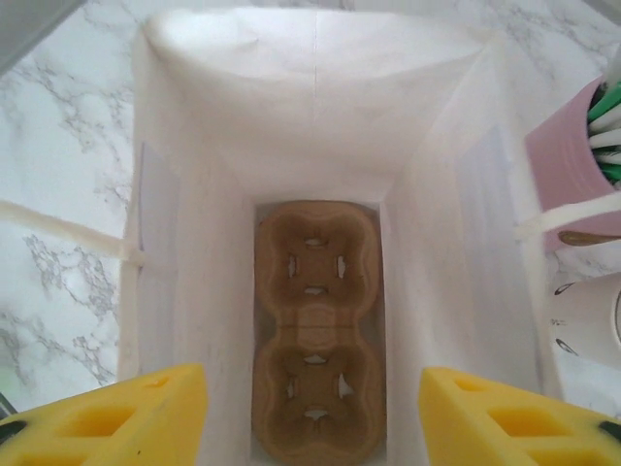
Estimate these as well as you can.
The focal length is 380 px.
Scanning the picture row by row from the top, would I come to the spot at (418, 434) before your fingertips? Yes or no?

No.

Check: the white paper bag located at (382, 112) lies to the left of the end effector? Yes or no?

No.

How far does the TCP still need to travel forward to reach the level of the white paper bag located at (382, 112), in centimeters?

11.0 centimeters.

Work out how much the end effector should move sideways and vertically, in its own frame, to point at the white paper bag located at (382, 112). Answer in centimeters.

Right: 3.1 centimeters and up: 4.8 centimeters.

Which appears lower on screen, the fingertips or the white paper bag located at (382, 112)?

The fingertips.

